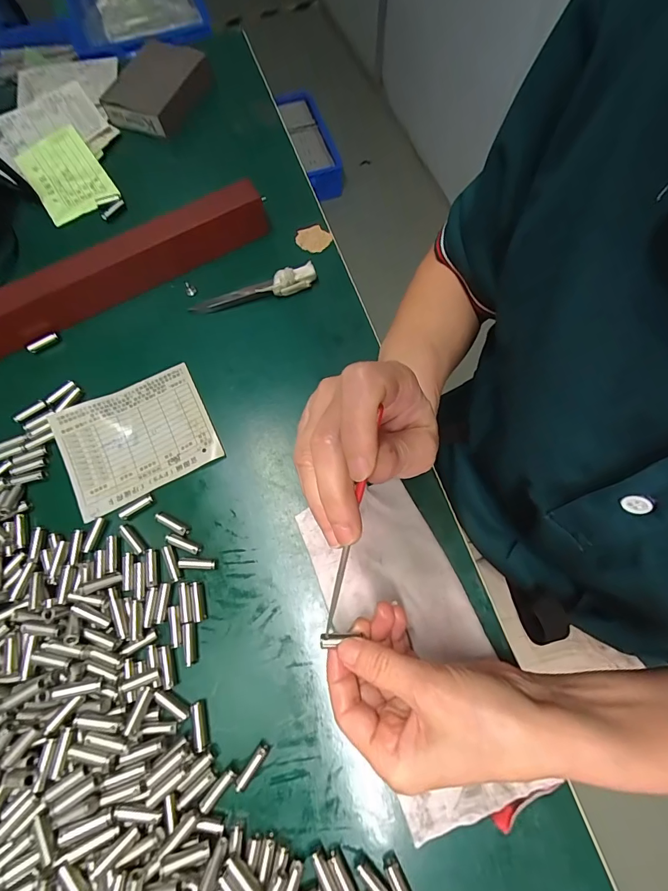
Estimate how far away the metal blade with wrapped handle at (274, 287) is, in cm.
33.3
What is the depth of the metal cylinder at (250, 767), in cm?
23.4
